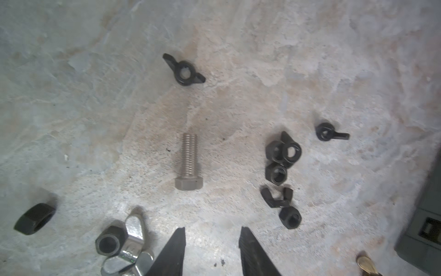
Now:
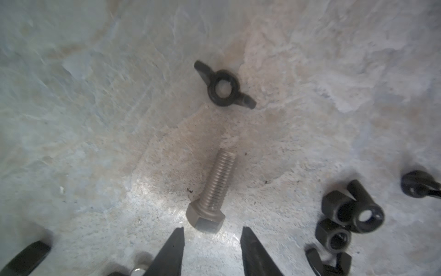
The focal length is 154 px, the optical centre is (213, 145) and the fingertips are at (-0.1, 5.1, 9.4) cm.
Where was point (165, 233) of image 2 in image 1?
[152, 186]
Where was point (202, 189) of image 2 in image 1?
[177, 148]
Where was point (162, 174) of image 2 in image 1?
[146, 138]
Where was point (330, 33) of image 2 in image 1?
[250, 37]
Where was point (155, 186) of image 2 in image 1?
[141, 149]
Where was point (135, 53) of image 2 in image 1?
[121, 52]
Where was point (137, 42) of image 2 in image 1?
[123, 45]
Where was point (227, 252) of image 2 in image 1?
[201, 198]
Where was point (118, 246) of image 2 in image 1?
[113, 202]
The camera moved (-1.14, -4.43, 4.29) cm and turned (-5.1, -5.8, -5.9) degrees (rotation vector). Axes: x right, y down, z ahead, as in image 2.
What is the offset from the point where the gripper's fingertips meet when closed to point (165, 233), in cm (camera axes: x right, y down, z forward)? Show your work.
Match in image 1: (152, 186)
Lens distortion: small
Corrected for the turn = (152, 186) rotated by (5.1, 5.8, 5.9) degrees = (167, 165)
Shift in y = 165 - 233 = -68 px
Pixels from centre = 165 - 145 = 20 px
Depth = (focal length * move down - pixels from centre * move ahead) / shift = (154 * (-4.43) - 20 * 4.29) / (-68) = (-682.22 - 85.8) / (-68) = -768.02 / (-68) = 11.3 cm
Right of the camera: about -3.5 cm
Down from the camera: about 6.0 cm
From the fingertips = (right, down, depth) - fingertips = (-3.5, 6.0, 11.3) - (-0.1, 5.1, 9.4) = (-3.4, 0.9, 1.9) cm
Between the fingers? maybe
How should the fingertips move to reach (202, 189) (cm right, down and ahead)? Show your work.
Match in image 1: (177, 148)
Lens distortion: small
Corrected for the turn = (177, 148) rotated by (5.1, 5.8, 5.9) degrees = (194, 131)
Shift in y = 131 - 189 = -58 px
Pixels from centre = 131 - 145 = -14 px
Depth = (focal length * move down - pixels from centre * move ahead) / shift = (154 * (-4.43) - (-14) * 4.29) / (-58) = (-682.22 - (-60.06)) / (-58) = -622.16 / (-58) = 10.7 cm
Right of the camera: about -0.8 cm
Down from the camera: about 2.8 cm
From the fingertips = (right, down, depth) - fingertips = (-0.8, 2.8, 10.7) - (-0.1, 5.1, 9.4) = (-0.7, -2.3, 1.3) cm
Between the fingers? no
